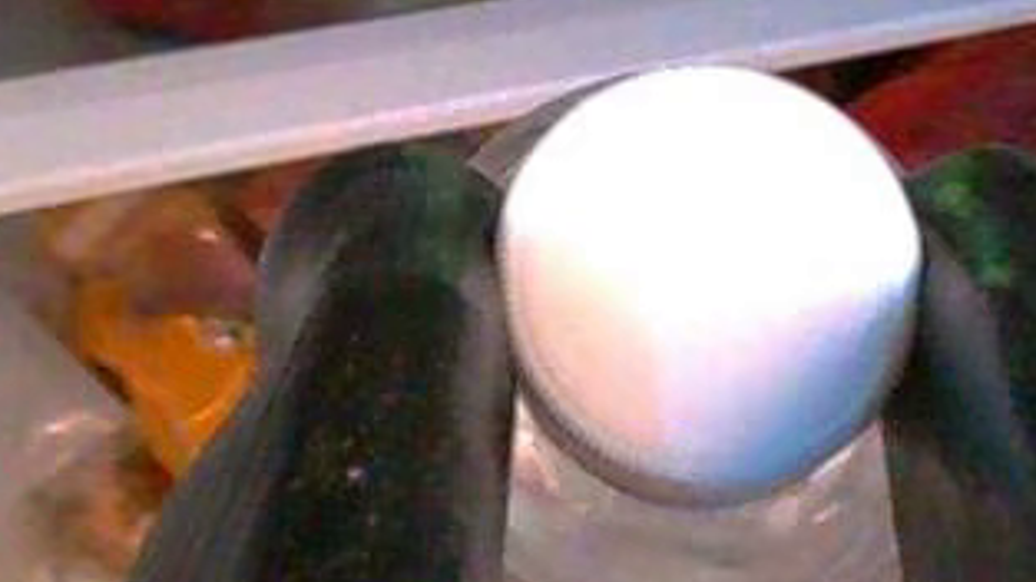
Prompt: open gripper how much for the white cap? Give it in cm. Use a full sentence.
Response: The white cap is approximately 2.7 centimeters in width.

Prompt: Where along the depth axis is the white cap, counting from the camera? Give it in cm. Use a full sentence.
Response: Relative to the camera, the white cap sits at a depth of 8.9 centimeters.

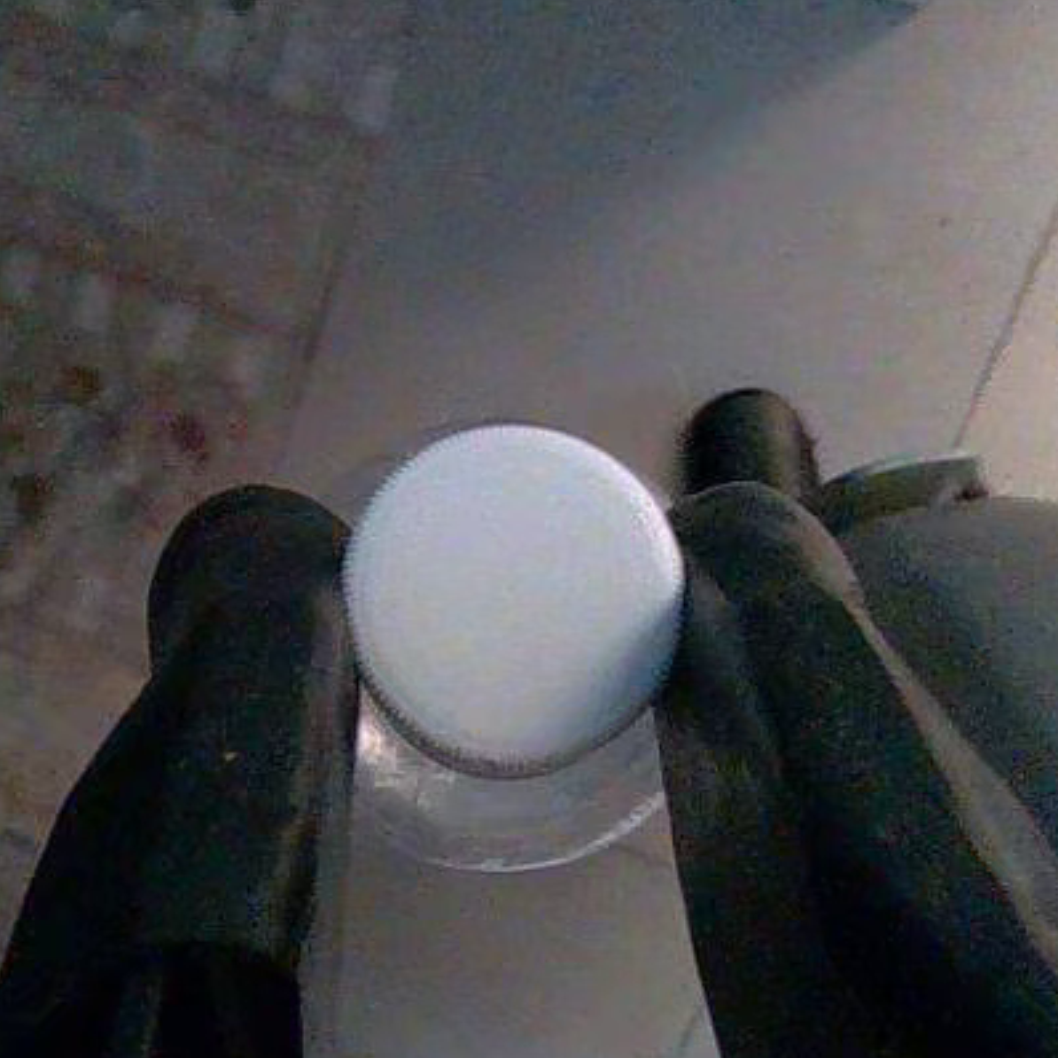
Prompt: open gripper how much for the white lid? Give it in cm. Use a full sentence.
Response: The white lid is approximately 2.7 centimeters in width.

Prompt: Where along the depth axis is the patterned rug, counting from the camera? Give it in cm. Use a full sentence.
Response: Relative to the camera, the patterned rug sits at a depth of 62.6 centimeters.

